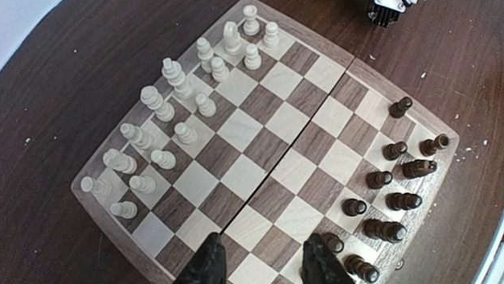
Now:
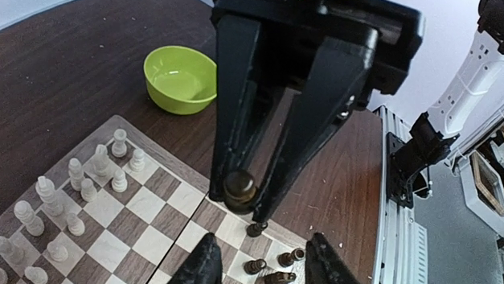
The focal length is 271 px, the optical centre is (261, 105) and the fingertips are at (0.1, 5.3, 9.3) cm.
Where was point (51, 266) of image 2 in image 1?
[179, 149]
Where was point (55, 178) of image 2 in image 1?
[186, 63]
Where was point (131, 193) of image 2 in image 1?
[265, 69]
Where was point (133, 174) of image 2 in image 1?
[268, 50]
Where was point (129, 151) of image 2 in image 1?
[262, 28]
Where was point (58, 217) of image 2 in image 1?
[188, 100]
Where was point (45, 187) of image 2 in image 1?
[170, 68]
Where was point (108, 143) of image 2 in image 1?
[240, 23]
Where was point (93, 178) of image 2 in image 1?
[225, 58]
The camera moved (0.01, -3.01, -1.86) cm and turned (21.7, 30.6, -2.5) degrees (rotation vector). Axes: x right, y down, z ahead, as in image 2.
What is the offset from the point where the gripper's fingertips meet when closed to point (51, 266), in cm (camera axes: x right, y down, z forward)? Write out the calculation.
Match in image 1: (179, 149)
Lens distortion: too large to triangulate
Depth by eye ~ 15.2 cm
Right of the camera ~ -17.8 cm
Down from the camera ~ 13.6 cm
Offset = (right, down, depth) - fingertips = (-17.8, 13.6, 15.2) - (0.1, 5.3, 9.3) = (-17.9, 8.3, 5.9) cm
Is that point where the fingertips would close? no
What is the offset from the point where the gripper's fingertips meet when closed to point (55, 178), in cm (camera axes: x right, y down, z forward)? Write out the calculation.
Match in image 1: (186, 63)
Lens distortion: too large to triangulate
Depth by eye ~ 20.7 cm
Right of the camera ~ -20.3 cm
Down from the camera ~ 7.2 cm
Offset = (right, down, depth) - fingertips = (-20.3, 7.2, 20.7) - (0.1, 5.3, 9.3) = (-20.4, 1.9, 11.4) cm
Is that point where the fingertips would close? no
